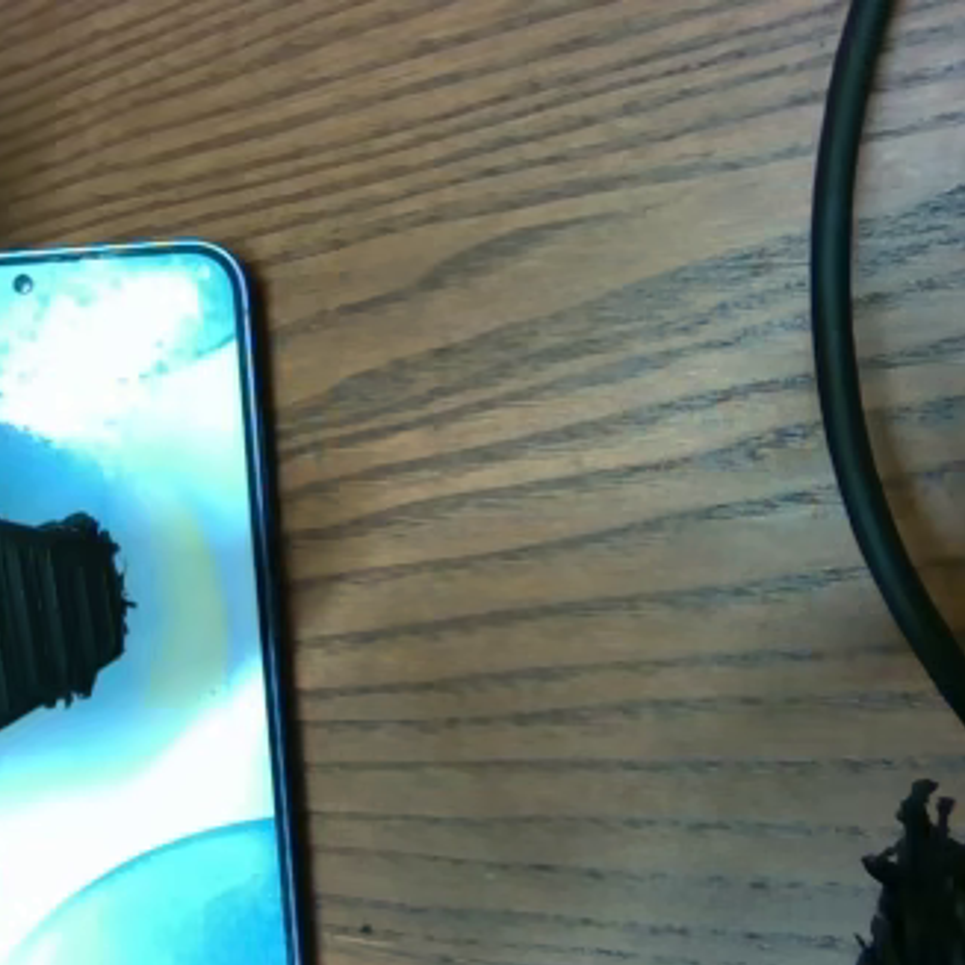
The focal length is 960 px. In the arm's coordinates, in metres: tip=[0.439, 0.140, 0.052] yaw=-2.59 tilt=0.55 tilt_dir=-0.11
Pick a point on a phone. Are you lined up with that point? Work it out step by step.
Phone: at (36, 373)
Spot straight below the gripper: (594, 715)
Error right in the image ≈ -0.096 m
Error up in the image ≈ 0.053 m
Image right, in the arm's axes = (cos(yaw), sin(yaw)) = (cos(-2.59), sin(-2.59)) = (-0.852, -0.524)
Image up, in the arm's axes = (-sin(yaw), cos(yaw)) = (0.524, -0.852)
Move = error right × image right + error up × image up = -0.096 × (-0.852, -0.524) + 0.053 × (0.524, -0.852) = (0.110, 0.005) m
Goal = tip + move = (0.439, 0.140) + (0.110, 0.005) = (0.549, 0.145) m
Length of the move = √(0.110² + 0.005²) = 0.110 m
Lined up (within 0.02 m)? 0.110 ≥ 0.02, so no
